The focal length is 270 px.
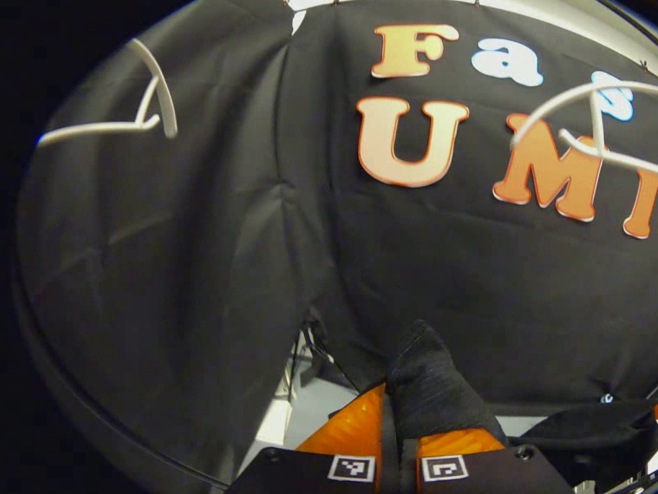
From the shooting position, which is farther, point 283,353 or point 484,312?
point 283,353

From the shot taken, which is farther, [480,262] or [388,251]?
[388,251]

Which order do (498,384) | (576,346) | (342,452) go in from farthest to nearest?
(498,384), (576,346), (342,452)

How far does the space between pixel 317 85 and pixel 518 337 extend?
1.336 m

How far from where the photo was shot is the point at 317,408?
1.028 m

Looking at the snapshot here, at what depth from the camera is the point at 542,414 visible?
2.405ft

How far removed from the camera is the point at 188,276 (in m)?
0.633

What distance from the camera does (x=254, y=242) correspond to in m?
0.878

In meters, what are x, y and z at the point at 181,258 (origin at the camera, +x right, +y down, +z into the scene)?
(-0.391, 0.023, 0.604)

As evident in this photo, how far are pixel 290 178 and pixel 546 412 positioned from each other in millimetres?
1755

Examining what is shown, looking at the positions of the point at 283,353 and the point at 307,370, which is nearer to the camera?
the point at 283,353

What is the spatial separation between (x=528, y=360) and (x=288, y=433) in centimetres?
110.4

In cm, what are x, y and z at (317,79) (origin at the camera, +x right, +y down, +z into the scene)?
(-9.9, -70.7, 80.1)

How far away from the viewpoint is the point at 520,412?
30.91 inches

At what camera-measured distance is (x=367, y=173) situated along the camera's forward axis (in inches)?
33.26

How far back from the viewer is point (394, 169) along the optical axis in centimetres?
79.1

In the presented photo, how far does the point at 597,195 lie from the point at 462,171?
19.08 inches

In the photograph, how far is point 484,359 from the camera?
2.718 ft

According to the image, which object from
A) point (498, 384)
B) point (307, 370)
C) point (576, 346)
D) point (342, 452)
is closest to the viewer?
point (342, 452)

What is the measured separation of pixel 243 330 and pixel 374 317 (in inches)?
20.52

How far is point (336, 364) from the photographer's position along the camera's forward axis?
120.4cm

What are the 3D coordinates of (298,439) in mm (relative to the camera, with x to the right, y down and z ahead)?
(-208, 904, 833)

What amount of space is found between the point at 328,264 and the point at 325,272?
4.6 centimetres
